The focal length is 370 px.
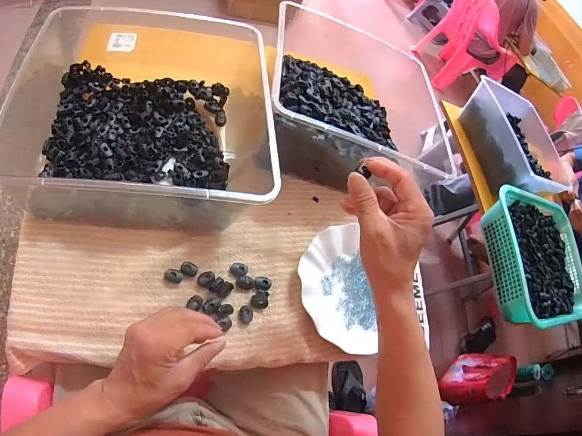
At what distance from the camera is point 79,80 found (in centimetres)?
45.8

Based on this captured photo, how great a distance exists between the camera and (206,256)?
0.450 m

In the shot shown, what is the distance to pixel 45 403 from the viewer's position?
0.316 m

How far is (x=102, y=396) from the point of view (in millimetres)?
284

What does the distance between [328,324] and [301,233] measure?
134 mm

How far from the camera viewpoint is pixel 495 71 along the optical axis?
67.38 inches

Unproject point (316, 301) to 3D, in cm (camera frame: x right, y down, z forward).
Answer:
(3.5, 10.9, 47.8)

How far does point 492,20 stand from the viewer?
1.498 meters

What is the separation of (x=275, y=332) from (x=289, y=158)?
288 mm

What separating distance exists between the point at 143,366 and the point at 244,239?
0.230 metres

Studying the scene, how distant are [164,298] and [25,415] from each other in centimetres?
22.3

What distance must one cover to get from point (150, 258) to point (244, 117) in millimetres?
258

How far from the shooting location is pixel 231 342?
1.377 ft

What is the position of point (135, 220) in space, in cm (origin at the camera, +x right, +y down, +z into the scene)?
(-18.2, 0.0, 40.5)

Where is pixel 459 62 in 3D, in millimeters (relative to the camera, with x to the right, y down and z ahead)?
(986, -898, 1815)

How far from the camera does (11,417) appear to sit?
271 millimetres

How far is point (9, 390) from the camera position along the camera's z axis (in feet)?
0.938
